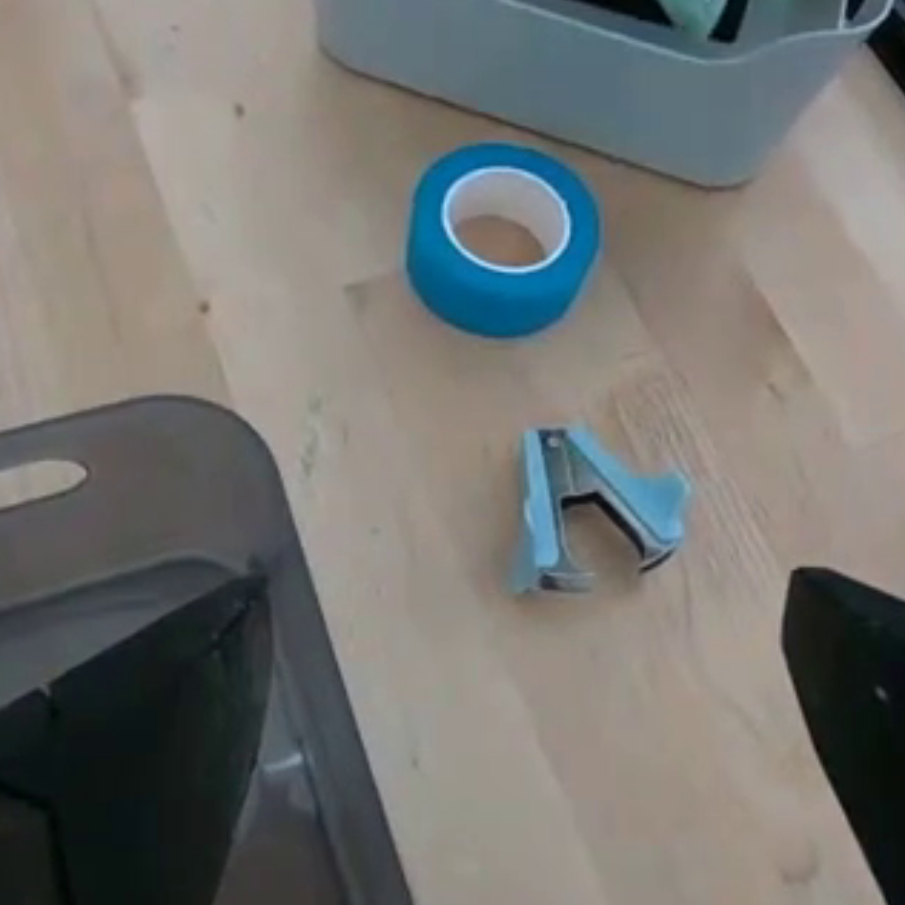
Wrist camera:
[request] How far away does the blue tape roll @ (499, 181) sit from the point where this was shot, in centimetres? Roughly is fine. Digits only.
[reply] 31
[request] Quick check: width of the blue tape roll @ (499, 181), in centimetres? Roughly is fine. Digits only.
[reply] 6
